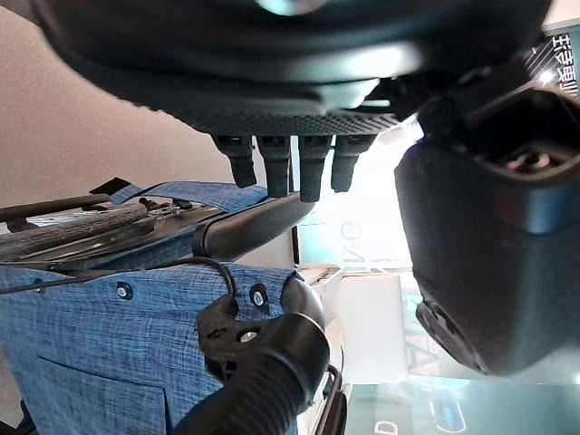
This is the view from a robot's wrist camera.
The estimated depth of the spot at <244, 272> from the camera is 6.4 inches.
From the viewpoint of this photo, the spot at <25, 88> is 25.4 inches away.
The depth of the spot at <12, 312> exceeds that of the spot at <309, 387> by 6.7 inches.
